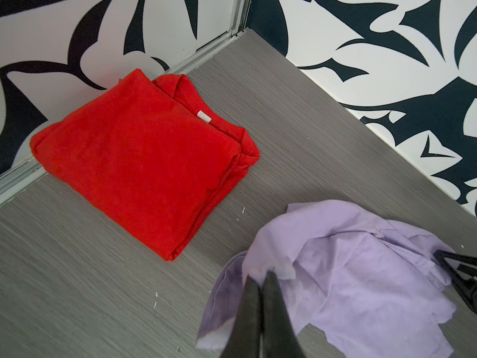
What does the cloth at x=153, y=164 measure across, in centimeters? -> 23.1 centimeters.
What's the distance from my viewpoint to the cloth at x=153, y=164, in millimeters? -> 292 millimeters.
